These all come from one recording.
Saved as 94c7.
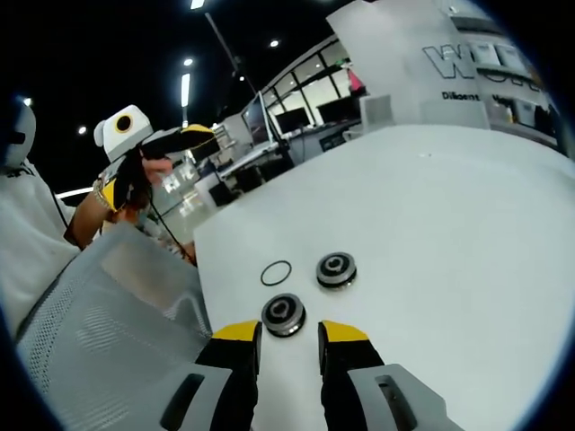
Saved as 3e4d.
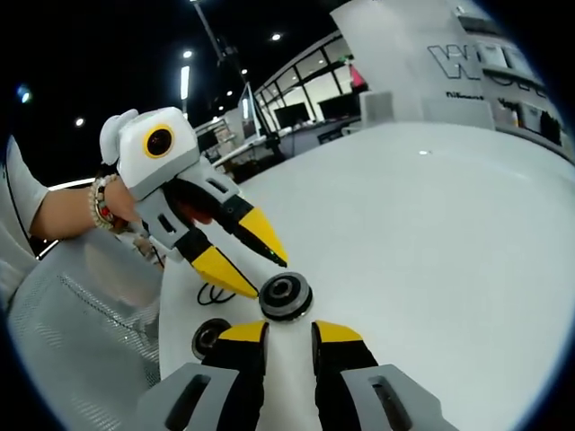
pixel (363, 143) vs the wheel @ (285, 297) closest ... the wheel @ (285, 297)
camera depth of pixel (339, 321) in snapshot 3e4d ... 4.9 inches
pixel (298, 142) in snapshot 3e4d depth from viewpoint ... 80.8 inches
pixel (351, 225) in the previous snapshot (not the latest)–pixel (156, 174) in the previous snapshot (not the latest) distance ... 11.9 inches
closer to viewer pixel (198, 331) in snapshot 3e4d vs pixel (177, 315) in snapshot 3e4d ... pixel (198, 331) in snapshot 3e4d
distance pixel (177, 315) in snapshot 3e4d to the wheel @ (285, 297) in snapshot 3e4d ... 5.8 inches
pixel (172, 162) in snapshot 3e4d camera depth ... 5.0 inches
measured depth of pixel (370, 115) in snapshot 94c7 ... 52.7 inches
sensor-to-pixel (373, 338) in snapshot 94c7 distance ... 5.0 inches
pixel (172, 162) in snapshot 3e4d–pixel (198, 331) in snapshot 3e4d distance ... 5.6 inches
